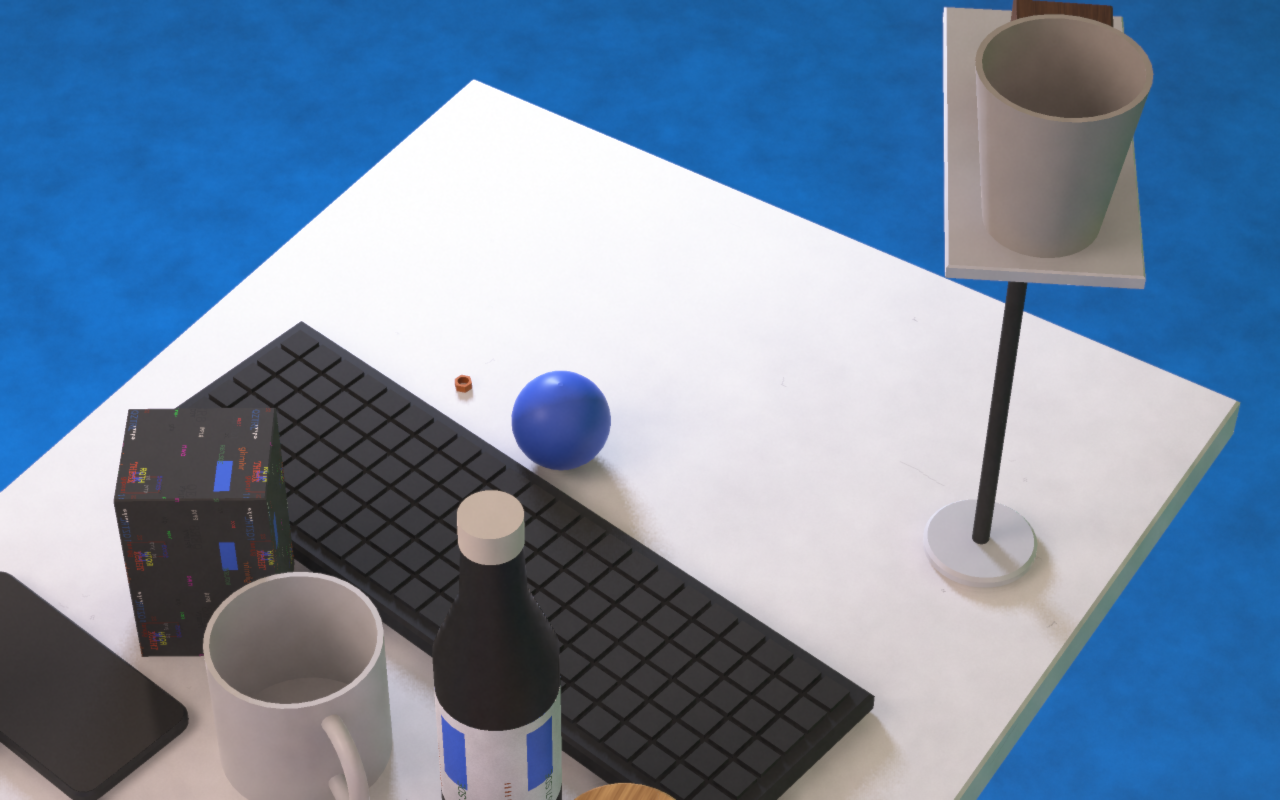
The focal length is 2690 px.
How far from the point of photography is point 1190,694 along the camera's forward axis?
2.321 metres

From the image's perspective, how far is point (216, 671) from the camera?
1323 millimetres

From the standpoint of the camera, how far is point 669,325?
1.629 metres

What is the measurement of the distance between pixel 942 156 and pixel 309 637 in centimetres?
157.0

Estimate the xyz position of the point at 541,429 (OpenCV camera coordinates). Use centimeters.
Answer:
(-5.5, 1.6, 150.3)

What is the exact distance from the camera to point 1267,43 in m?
2.991

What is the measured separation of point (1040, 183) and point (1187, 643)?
49.11 inches

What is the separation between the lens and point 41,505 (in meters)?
1.517

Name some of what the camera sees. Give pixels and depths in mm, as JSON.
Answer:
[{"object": "bottle", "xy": [496, 667], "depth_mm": 1235}, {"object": "mug", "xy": [296, 663], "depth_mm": 1415}]

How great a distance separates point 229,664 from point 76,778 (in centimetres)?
9.6

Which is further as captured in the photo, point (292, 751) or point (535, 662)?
point (292, 751)

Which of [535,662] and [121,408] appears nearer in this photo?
[535,662]

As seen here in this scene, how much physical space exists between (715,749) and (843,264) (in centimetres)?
40.5

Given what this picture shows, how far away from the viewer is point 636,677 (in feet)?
4.624

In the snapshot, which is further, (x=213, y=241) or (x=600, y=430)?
(x=213, y=241)

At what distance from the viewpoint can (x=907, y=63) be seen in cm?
295.8

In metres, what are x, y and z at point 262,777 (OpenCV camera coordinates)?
(-0.189, 0.189, 1.349)

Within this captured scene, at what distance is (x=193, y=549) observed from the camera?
1.379m
